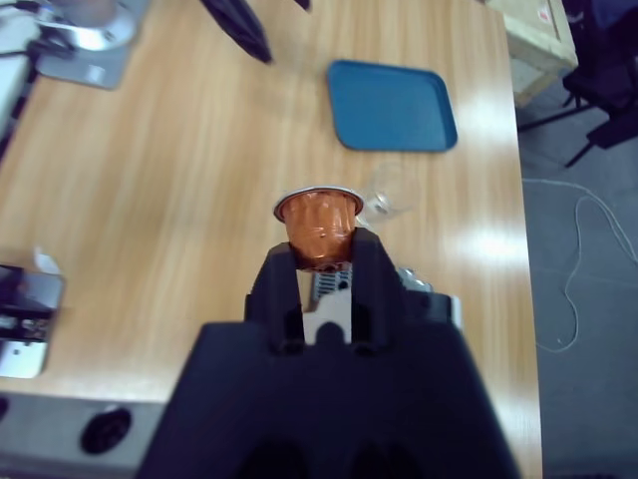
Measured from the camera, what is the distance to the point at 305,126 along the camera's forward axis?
46.9 centimetres

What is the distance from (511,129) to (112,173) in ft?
2.335

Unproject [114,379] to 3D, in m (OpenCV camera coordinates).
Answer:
(-0.238, 0.140, 0.327)

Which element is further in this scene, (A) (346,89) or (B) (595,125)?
(B) (595,125)

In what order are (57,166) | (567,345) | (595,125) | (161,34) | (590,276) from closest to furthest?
(57,166) → (161,34) → (567,345) → (590,276) → (595,125)

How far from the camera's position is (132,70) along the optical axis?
0.408 meters

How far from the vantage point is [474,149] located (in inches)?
22.24

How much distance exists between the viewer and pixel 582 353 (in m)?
1.509

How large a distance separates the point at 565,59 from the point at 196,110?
129.2 centimetres

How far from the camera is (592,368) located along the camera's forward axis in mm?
1509

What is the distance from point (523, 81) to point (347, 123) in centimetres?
108.6

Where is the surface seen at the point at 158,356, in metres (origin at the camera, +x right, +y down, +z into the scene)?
(-0.198, 0.120, 0.344)

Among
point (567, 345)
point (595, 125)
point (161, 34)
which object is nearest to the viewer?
point (161, 34)

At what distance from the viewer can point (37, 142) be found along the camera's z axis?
1.162 ft

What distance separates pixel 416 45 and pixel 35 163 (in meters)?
0.651

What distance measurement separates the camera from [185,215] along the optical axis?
0.387 metres

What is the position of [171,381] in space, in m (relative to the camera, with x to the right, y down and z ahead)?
(-0.181, 0.149, 0.344)

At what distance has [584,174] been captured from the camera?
1829 mm

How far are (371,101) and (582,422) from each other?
1849 mm

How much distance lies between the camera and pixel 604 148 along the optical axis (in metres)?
1.470

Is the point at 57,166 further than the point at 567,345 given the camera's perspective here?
No

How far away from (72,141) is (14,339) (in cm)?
24.2

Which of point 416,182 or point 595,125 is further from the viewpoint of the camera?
point 595,125
